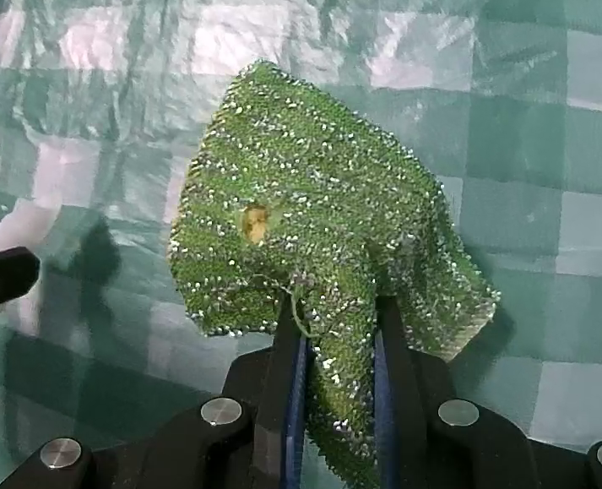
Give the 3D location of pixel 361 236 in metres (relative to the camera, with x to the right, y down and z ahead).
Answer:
(0.014, -0.002, 0.118)

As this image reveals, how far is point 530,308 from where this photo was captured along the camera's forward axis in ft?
0.535

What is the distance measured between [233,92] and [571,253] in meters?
0.121

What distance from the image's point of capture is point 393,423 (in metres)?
0.078

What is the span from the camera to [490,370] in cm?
16.6

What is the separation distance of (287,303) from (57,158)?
145 millimetres

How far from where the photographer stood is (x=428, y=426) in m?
0.076

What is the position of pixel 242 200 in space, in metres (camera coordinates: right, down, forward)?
(-0.014, -0.011, 0.127)

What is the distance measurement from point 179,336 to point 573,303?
0.142 m

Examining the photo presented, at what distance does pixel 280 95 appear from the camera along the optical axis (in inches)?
5.14

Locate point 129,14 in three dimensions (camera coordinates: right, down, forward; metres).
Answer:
(-0.076, -0.097, 0.202)

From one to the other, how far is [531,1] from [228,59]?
0.387 ft

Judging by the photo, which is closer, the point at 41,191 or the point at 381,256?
the point at 381,256

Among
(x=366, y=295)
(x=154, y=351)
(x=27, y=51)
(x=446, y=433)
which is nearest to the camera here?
(x=446, y=433)

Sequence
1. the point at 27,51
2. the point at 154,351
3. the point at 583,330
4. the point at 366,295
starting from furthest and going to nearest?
1. the point at 27,51
2. the point at 154,351
3. the point at 583,330
4. the point at 366,295

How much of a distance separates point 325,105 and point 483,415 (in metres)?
0.084

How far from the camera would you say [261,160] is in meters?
0.128

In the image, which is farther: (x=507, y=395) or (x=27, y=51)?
(x=27, y=51)

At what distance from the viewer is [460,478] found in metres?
0.069

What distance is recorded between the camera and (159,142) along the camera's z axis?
0.196 m

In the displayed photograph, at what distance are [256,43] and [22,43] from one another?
0.126m

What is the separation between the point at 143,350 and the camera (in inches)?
7.70
